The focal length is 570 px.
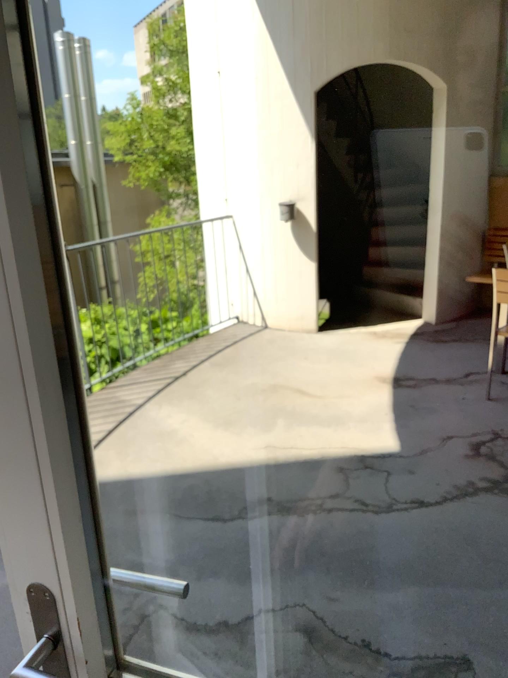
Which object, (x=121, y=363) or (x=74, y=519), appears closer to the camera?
(x=74, y=519)

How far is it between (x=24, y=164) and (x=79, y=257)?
2.67 ft

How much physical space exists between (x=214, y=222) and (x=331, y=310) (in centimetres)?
133

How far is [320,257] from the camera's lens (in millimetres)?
2289

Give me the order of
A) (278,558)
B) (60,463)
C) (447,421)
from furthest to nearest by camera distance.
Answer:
(278,558), (447,421), (60,463)

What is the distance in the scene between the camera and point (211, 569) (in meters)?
2.11

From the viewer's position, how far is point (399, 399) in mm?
1141

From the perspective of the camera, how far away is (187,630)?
74.6 inches

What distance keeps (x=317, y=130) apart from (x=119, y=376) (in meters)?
1.29

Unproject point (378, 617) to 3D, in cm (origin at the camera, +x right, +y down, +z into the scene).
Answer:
(30, 68, 135)

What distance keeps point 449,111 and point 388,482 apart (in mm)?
707

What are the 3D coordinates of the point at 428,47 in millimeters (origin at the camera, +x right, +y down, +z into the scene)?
(457, -738, 1483)

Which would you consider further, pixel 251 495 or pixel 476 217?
pixel 251 495

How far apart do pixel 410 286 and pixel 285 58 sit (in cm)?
126

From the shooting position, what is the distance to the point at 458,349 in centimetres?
109

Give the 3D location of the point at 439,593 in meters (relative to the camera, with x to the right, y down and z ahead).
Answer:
(0.41, 0.58, 1.26)

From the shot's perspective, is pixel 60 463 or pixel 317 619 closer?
pixel 60 463

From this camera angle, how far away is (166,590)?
1.51 m

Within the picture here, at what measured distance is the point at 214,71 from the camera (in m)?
0.97

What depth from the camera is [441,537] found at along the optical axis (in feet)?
4.12

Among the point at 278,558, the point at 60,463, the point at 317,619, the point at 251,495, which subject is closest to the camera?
the point at 60,463

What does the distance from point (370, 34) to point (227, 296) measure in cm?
172

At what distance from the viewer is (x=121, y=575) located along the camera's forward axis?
149 centimetres
